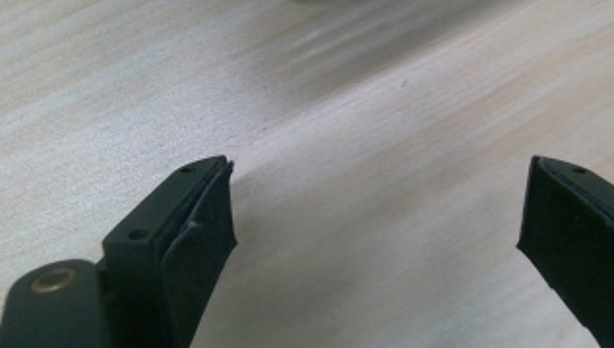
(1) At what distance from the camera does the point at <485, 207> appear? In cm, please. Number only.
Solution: 13.0
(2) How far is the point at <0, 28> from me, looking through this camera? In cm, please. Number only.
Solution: 11.7
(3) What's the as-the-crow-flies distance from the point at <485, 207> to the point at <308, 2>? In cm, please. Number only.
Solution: 8.4
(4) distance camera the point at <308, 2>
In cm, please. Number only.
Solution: 12.6
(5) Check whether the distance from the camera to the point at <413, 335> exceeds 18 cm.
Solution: Nope.
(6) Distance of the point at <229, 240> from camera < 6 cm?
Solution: Nope.
